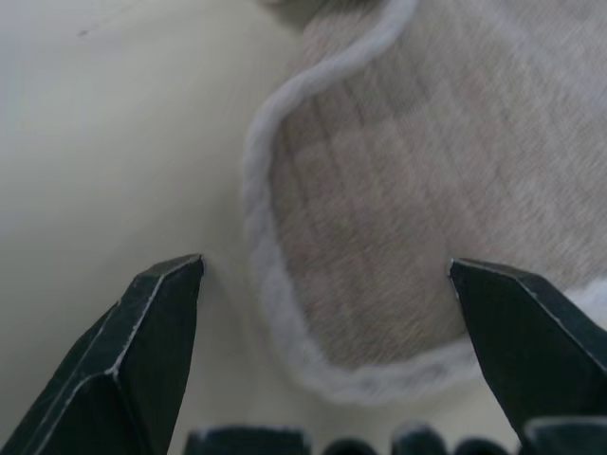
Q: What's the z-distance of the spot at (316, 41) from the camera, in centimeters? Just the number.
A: 11.7
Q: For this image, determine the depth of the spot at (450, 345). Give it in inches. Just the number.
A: 3.7
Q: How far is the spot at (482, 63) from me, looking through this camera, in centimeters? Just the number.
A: 12.3
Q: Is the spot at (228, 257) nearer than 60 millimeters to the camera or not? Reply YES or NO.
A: NO
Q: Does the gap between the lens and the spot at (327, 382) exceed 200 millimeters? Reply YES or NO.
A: NO
